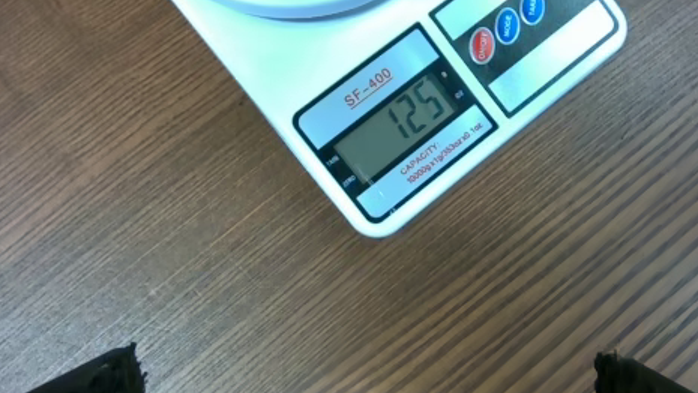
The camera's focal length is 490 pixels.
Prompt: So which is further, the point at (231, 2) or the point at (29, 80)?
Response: The point at (29, 80).

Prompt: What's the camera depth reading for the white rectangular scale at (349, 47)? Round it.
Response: 20cm.

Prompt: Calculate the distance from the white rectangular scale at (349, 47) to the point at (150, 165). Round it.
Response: 10cm.

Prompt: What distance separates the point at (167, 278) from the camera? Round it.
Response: 21cm.

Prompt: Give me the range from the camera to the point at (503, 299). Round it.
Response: 21cm.

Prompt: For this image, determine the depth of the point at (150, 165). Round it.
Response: 22cm.

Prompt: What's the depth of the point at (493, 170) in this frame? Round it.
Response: 22cm.

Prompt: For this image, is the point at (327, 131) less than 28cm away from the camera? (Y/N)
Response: Y.

